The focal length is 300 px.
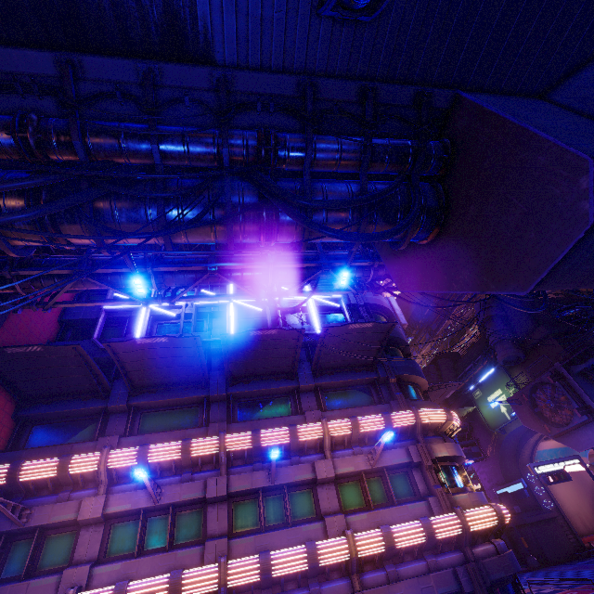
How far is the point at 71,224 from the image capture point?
264 inches

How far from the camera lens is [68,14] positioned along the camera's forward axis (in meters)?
5.83

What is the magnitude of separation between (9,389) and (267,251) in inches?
554

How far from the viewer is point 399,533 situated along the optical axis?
1248 cm

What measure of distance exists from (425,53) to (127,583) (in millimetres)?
18937

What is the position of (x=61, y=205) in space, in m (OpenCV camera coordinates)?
(-4.58, -1.78, 5.79)

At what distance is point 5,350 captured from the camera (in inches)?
481

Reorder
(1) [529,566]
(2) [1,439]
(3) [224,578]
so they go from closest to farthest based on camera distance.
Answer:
1. (3) [224,578]
2. (2) [1,439]
3. (1) [529,566]

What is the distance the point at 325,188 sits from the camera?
306 inches

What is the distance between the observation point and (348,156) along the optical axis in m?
7.53

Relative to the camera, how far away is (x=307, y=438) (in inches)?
585

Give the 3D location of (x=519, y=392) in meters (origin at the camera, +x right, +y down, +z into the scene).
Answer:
(21.48, 9.19, 28.70)

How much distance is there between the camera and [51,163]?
6648 mm

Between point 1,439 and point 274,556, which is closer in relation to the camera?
point 274,556

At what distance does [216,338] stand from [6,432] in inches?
411

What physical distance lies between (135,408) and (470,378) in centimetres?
4346

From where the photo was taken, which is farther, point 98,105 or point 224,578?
point 224,578

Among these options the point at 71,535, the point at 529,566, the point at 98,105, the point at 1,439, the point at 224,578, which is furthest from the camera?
the point at 529,566

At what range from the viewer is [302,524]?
12891 mm

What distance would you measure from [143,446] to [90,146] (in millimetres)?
12654

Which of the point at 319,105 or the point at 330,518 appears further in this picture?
the point at 330,518

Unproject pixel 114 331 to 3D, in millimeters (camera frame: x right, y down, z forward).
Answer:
(-11725, 2238, 19094)

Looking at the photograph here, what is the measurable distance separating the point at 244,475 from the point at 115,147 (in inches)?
541
